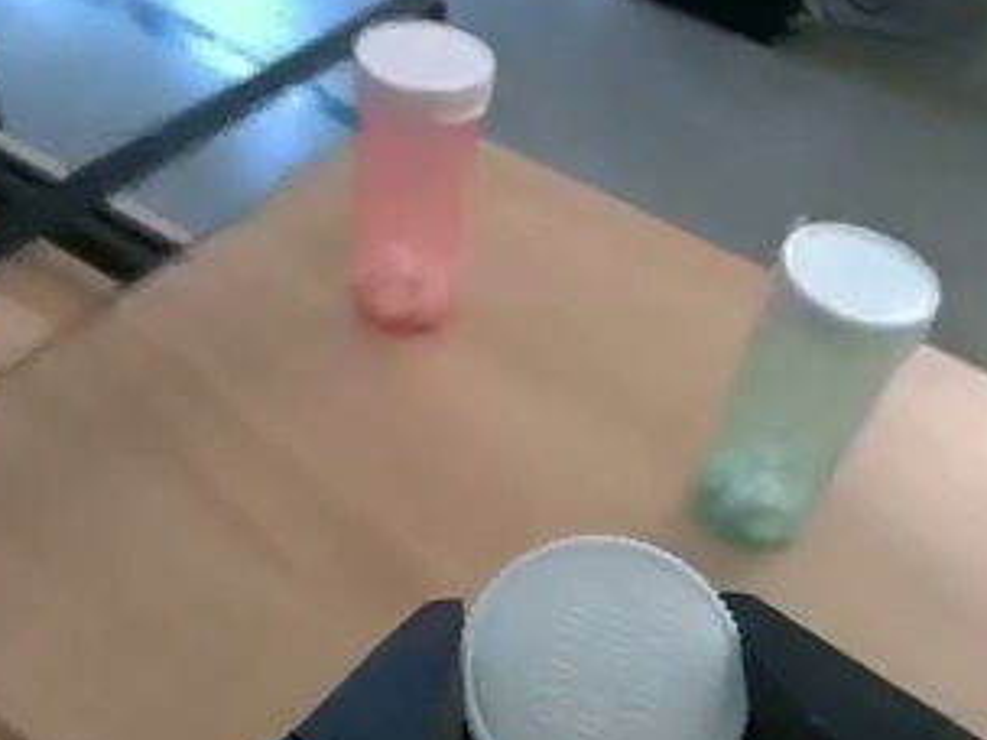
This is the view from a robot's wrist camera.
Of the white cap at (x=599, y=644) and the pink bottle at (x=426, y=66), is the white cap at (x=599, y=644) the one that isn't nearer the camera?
no
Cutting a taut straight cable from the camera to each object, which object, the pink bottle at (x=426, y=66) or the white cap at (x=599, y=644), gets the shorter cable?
the white cap
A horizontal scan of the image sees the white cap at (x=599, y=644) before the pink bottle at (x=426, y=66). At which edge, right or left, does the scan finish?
left
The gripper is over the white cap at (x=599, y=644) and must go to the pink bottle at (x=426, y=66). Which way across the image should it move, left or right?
left
